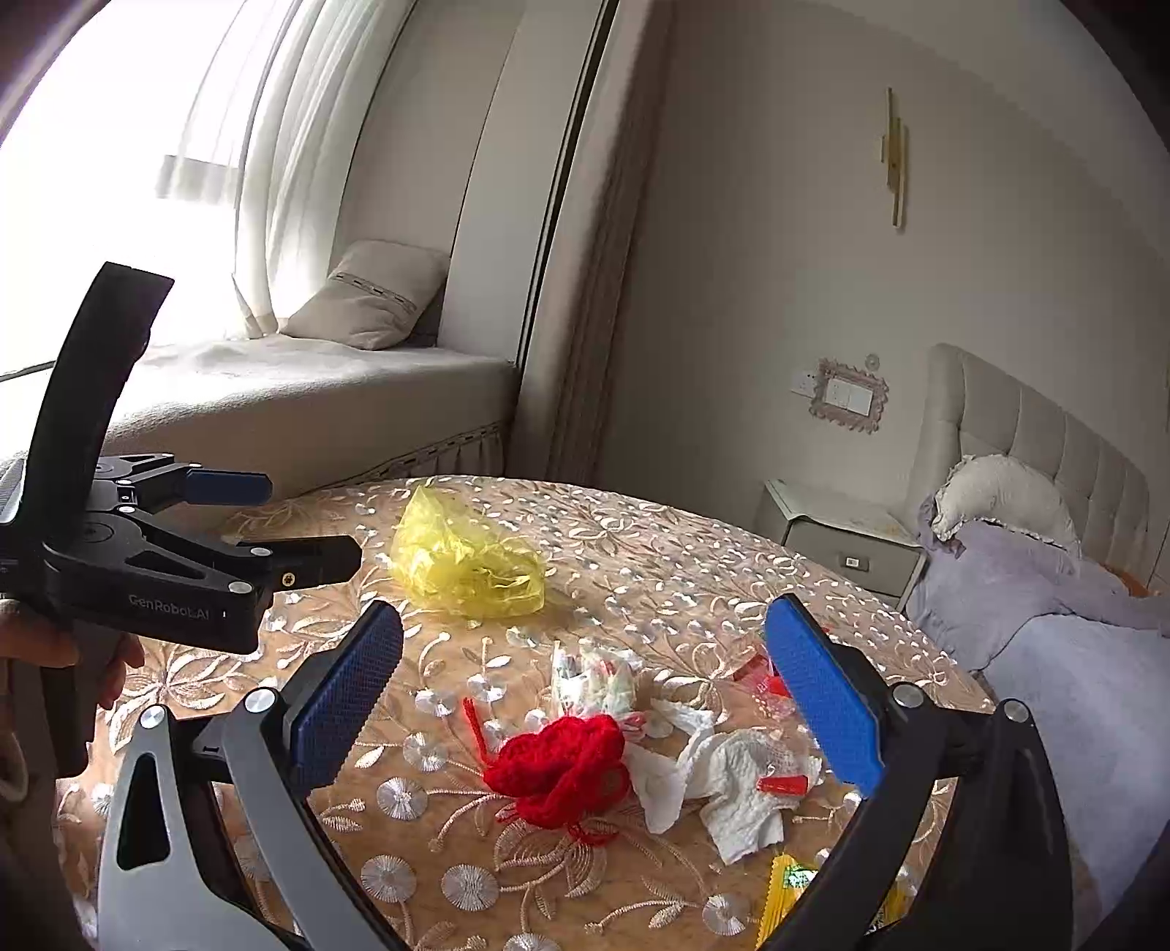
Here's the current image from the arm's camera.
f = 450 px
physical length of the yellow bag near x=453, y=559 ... 12.1 centimetres
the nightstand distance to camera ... 105.7 centimetres
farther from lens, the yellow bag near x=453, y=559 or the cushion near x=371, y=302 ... the cushion
